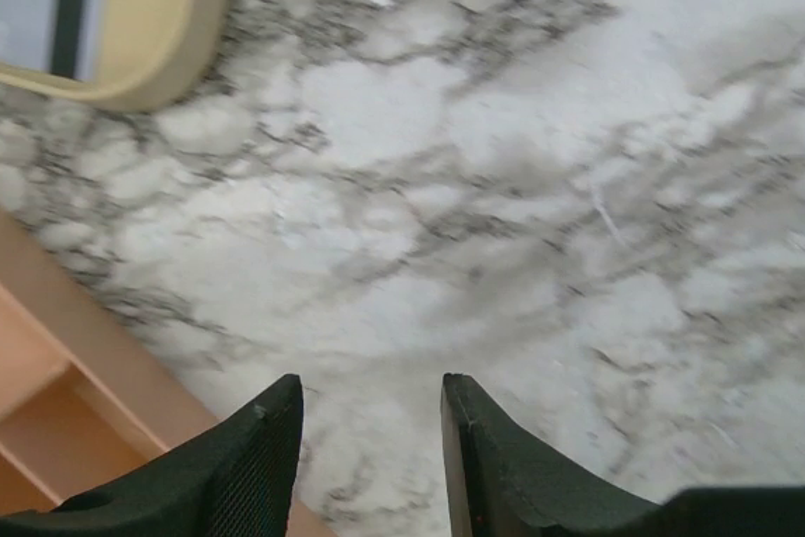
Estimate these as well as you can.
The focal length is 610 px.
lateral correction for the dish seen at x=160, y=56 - left
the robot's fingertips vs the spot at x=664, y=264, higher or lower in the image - lower
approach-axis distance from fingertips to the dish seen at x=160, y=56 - 11.5 cm
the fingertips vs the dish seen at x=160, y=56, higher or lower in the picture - lower
